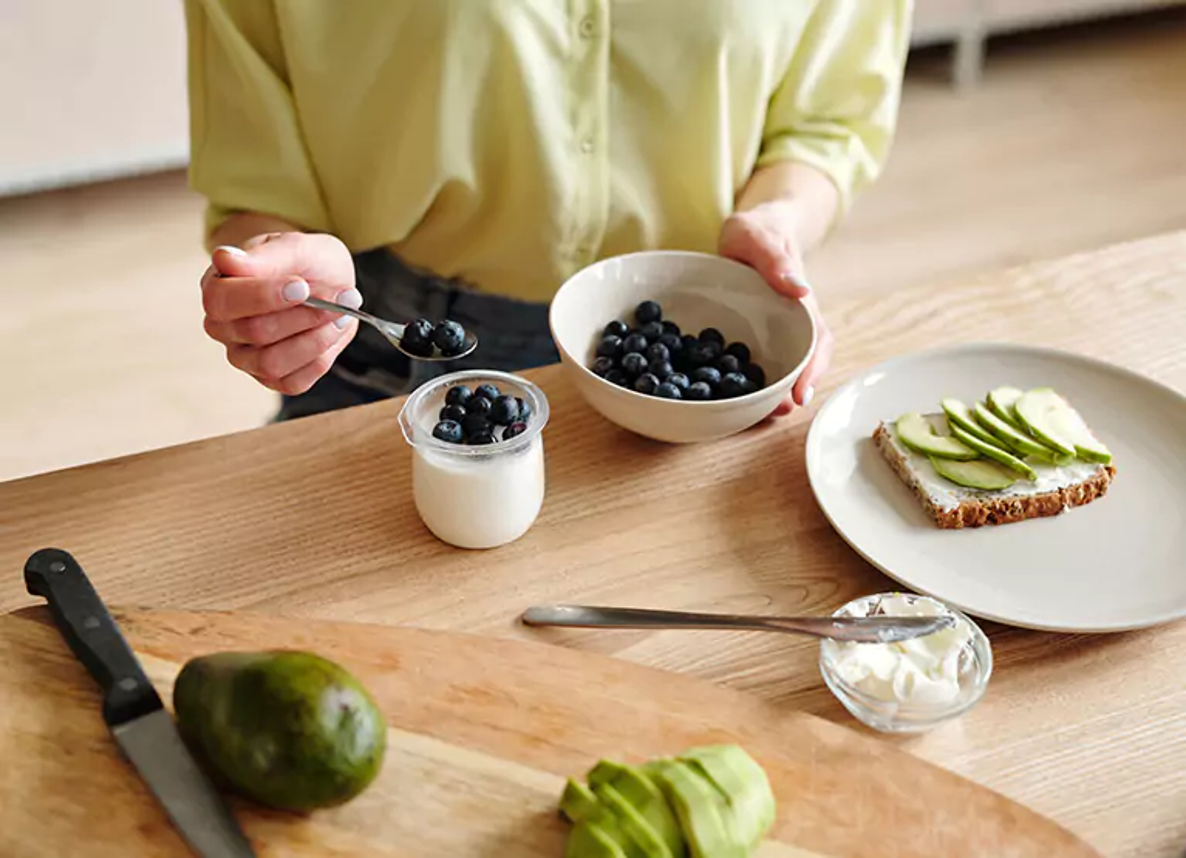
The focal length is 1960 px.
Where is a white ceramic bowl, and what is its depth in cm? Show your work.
Position in the image: (693, 313)
Endpoints: (551, 319), (811, 353)
Size in the image = sqrt((811 - 551)^2 + (353 - 319)^2) = 262 px
Physical size: about 14.0 cm
Depth = focal length * physical size / size in the image = 1960 * 14.0 / 262 = 104.7 cm
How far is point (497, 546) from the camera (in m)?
0.96
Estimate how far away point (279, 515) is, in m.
0.97
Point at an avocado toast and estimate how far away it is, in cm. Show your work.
Position in the image: (998, 459)
Endpoints: (883, 456), (1109, 459)
Size in the image = sqrt((1109 - 883)^2 + (459 - 456)^2) = 226 px
Physical size: about 11.3 cm
Depth = focal length * physical size / size in the image = 1960 * 11.3 / 226 = 98.0 cm
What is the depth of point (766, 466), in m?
1.01
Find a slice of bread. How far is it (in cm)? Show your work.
Position in the image: (991, 504)
Endpoints: (886, 461), (1103, 495)
Size in the image = sqrt((1103 - 886)^2 + (495 - 461)^2) = 220 px
Physical size: about 10.9 cm
Depth = focal length * physical size / size in the image = 1960 * 10.9 / 220 = 97.1 cm
